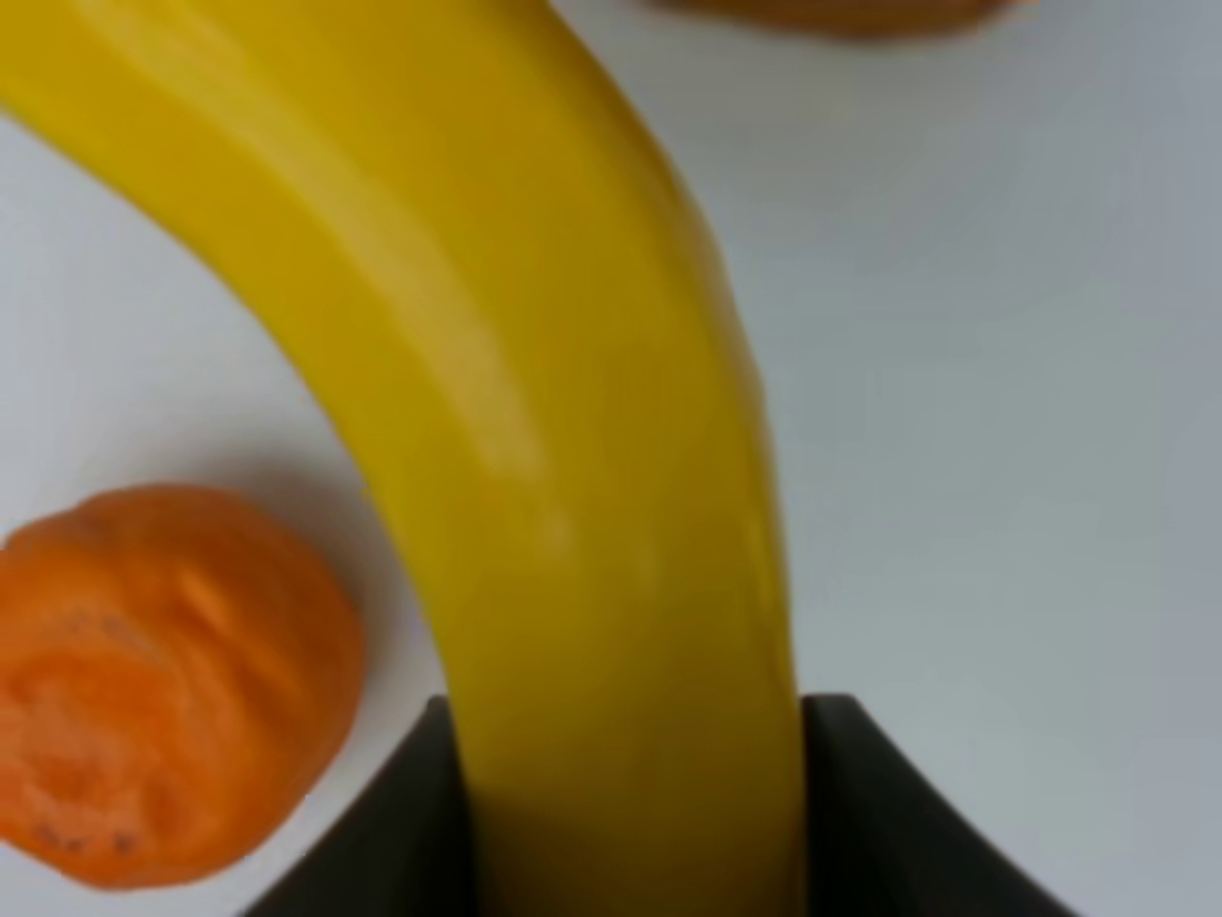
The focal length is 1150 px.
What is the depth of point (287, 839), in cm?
25.4
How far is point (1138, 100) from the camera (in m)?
0.23
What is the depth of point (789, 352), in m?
0.24
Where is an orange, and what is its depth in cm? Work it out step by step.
Location: (153, 681)
Endpoints: (183, 486), (183, 881)
Apparent size = 881 - 486 = 395 px
Physical size ~ 7.1 cm
Depth = focal length * physical size / apparent size = 1150 * 7.1 / 395 = 20.7 cm
